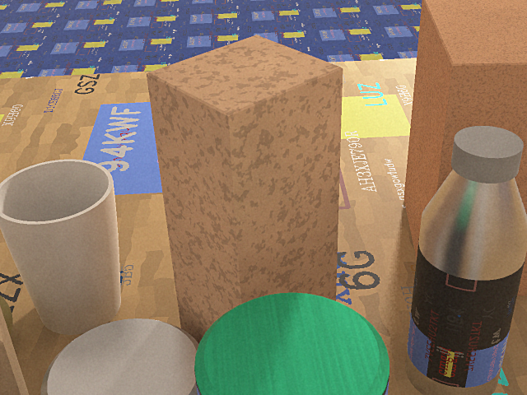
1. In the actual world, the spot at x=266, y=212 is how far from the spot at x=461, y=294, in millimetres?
101 millimeters
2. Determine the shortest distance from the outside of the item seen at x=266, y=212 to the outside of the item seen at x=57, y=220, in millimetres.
43 millimeters
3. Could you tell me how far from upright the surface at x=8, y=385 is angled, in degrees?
0°
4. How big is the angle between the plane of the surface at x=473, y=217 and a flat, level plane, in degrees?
67°
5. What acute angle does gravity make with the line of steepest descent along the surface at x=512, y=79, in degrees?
0°
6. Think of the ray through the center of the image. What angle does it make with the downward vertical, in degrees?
56°
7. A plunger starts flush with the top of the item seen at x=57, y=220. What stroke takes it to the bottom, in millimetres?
88 millimeters
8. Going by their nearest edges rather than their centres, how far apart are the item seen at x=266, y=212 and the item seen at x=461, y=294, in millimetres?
43 millimeters
